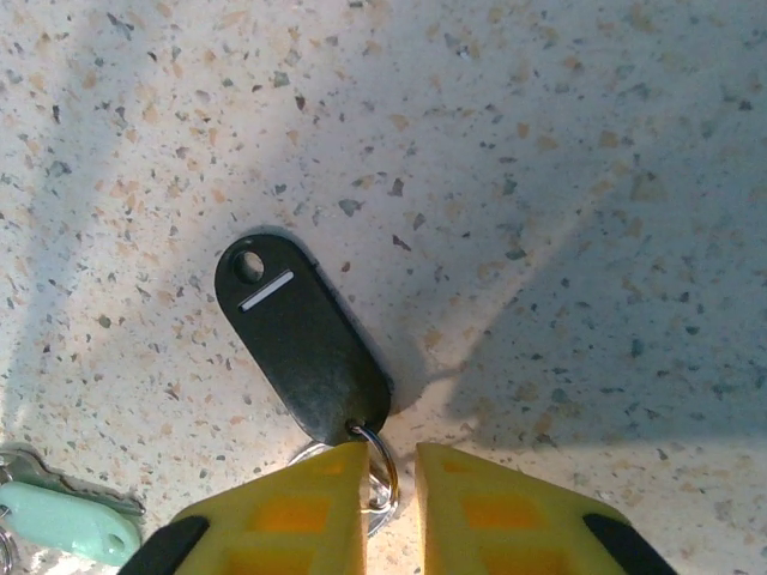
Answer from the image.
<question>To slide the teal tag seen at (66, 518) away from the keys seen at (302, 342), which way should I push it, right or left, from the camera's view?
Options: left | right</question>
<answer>left</answer>
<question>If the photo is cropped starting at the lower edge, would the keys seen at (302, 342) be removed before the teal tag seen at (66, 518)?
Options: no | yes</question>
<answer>no</answer>
